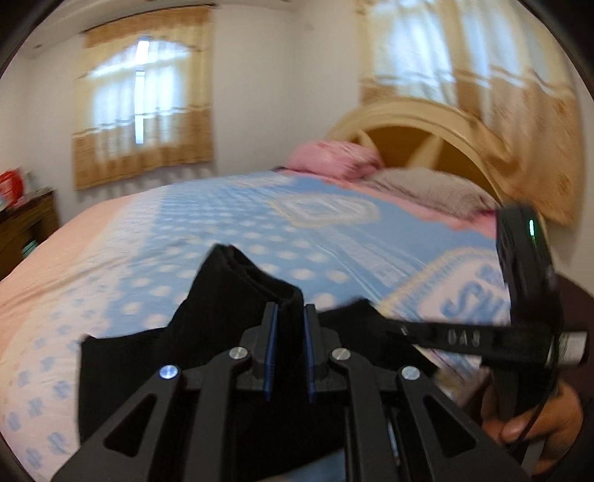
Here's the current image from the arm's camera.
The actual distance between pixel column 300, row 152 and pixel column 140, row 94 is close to 5.6 feet.
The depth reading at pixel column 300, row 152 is 4.5 feet.
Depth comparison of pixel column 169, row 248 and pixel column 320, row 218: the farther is pixel column 320, row 218.
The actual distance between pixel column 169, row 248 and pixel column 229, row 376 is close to 1.5 feet.
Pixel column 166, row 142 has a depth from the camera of 5.6 feet.
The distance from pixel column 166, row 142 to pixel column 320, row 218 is 6.3 feet.
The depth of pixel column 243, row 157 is 7.0 feet.
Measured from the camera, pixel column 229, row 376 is 0.2 feet away.
